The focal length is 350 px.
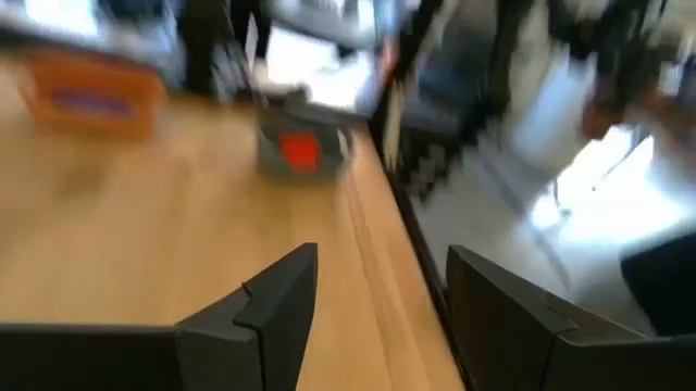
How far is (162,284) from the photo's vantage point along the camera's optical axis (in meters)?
0.380

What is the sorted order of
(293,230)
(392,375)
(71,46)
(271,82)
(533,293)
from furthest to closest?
(271,82), (71,46), (293,230), (392,375), (533,293)

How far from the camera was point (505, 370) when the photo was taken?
7.2 centimetres

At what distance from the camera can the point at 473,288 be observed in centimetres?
8.4

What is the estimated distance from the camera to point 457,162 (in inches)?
34.88

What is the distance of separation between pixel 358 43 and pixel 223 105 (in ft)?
1.651

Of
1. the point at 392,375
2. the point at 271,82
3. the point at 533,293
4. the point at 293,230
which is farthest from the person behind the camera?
the point at 271,82

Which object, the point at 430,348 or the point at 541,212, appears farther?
the point at 541,212

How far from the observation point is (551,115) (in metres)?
2.990

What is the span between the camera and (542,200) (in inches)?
106.27

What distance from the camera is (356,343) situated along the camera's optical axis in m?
0.410

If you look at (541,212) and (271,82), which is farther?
(541,212)

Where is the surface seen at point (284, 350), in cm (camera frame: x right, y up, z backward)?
(-1.4, -3.1, -7.1)

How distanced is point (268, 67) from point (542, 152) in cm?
295.1

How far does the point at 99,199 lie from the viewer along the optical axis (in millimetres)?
427

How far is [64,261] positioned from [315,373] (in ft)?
0.936

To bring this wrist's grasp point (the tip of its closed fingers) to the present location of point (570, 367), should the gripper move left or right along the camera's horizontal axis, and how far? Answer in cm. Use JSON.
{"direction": "right", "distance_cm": 2.3}

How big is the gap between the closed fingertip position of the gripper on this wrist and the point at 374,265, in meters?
0.413

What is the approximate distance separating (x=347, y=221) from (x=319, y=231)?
0.196ft

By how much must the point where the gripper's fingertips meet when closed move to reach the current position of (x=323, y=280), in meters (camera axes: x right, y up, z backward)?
(-0.047, -0.088, -0.351)

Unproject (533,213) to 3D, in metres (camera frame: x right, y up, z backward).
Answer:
(1.303, -0.104, -2.505)

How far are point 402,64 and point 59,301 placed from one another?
628 millimetres

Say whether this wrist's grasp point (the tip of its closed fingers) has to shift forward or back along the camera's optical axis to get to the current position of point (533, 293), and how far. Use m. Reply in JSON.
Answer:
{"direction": "back", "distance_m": 0.038}

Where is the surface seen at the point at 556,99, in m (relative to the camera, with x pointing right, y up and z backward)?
(1.732, 0.843, -2.948)

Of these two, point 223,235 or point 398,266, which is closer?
point 223,235

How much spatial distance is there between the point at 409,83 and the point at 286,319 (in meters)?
0.694

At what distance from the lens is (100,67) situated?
511 millimetres
